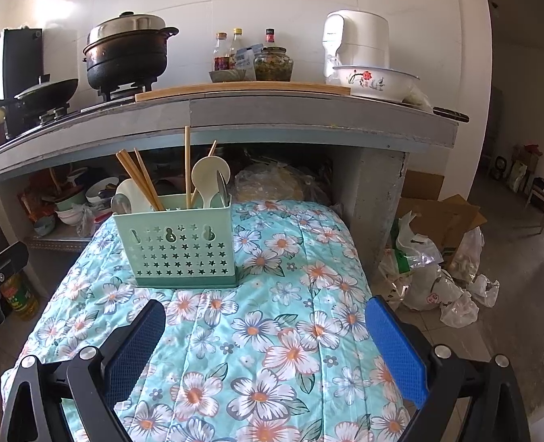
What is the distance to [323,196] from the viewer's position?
2.562 ft

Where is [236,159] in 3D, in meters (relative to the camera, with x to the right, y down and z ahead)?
(-0.136, -0.237, 0.921)

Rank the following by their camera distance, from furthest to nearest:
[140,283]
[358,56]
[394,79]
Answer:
1. [358,56]
2. [394,79]
3. [140,283]

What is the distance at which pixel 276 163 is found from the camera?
0.697 metres

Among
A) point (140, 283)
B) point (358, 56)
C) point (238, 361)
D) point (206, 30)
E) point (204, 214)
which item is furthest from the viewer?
point (206, 30)

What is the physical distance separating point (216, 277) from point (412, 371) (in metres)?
0.354

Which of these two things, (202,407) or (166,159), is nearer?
(202,407)

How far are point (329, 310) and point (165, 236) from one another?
10.33 inches

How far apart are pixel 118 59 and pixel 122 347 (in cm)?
74.6

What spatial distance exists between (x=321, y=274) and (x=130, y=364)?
359 millimetres

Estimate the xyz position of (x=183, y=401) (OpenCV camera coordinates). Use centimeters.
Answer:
(-10.4, 21.4, 22.4)

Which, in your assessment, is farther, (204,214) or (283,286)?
(283,286)

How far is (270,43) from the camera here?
2.552ft

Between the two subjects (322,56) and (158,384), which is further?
(322,56)

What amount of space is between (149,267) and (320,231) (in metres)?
0.342

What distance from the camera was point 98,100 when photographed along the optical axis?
2.840ft

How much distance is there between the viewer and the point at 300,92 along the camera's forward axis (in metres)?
0.426

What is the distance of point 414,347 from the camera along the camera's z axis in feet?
0.225

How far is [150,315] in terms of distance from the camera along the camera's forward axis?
0.307 ft

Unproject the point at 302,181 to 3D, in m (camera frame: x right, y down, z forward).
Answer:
(0.096, -0.123, 0.764)

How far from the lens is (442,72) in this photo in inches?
32.36

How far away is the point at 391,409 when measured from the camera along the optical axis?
203 millimetres

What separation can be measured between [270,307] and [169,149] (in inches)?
29.96
